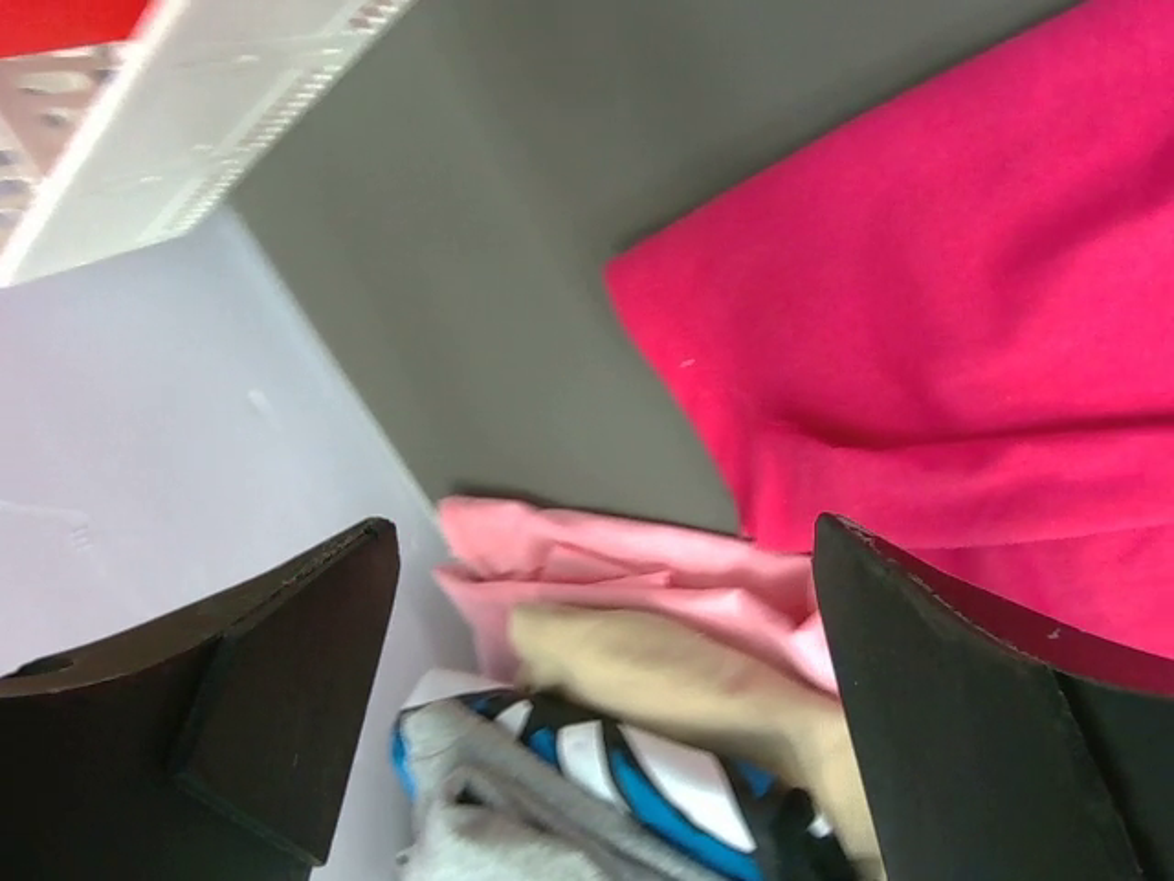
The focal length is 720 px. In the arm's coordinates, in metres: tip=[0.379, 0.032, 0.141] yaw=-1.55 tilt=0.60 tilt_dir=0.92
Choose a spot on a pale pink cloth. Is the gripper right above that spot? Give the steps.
Pale pink cloth: pixel (743, 595)
Where the gripper would land: (772, 344)
Gap right in the image: about 0.002 m
Gap up in the image: about -0.101 m
Image right, in the arm's axes = (cos(yaw), sin(yaw)) = (cos(-1.55), sin(-1.55)) = (0.021, -1.000)
Image up, in the arm's axes = (-sin(yaw), cos(yaw)) = (1.000, 0.021)
Move = gap right * image right + gap up * image up = 0.002 * (0.021, -1.000) + (-0.101) * (1.000, 0.021) = (-0.101, -0.004) m
Target = tip + move = (0.379, 0.032) + (-0.101, -0.004) = (0.278, 0.028) m
Distance to move = sqrt((-0.101)^2 + (-0.004)^2) = 0.101 m
Lined up (within 0.02 m)? 0.101 >= 0.02, so no
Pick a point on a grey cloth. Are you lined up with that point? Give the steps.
Grey cloth: pixel (536, 826)
Where the gripper would land: (772, 344)
Gap right in the image: about -0.045 m
Gap up in the image: about -0.171 m
Image right, in the arm's axes = (cos(yaw), sin(yaw)) = (cos(-1.55), sin(-1.55)) = (0.021, -1.000)
Image up, in the arm's axes = (-sin(yaw), cos(yaw)) = (1.000, 0.021)
Move = gap right * image right + gap up * image up = -0.045 * (0.021, -1.000) + (-0.171) * (1.000, 0.021) = (-0.172, 0.041) m
Target = tip + move = (0.379, 0.032) + (-0.172, 0.041) = (0.207, 0.073) m
Distance to move = sqrt((-0.172)^2 + 0.041^2) = 0.177 m
Lined up (within 0.02 m)? 0.177 >= 0.02, so no
